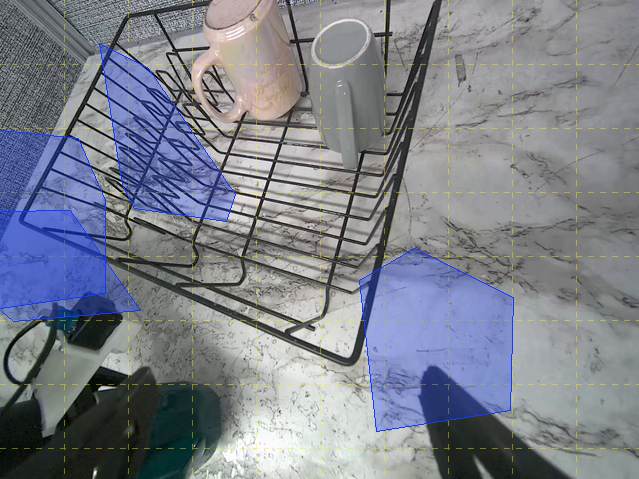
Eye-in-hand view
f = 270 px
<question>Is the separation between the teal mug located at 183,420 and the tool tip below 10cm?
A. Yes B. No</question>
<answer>B</answer>
